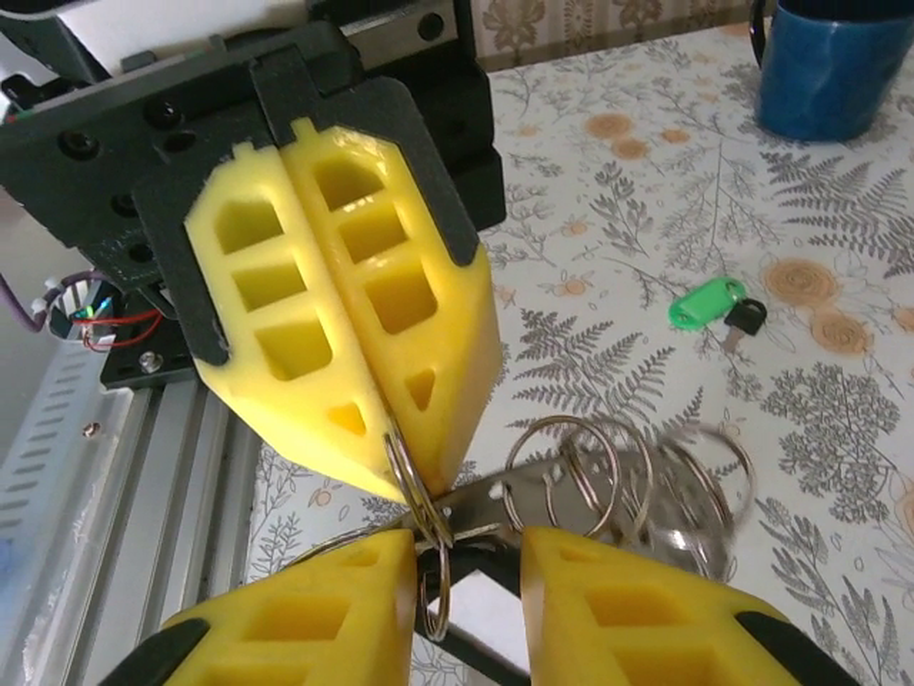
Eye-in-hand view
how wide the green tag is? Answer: 21 millimeters
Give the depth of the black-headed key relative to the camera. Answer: 308 millimeters
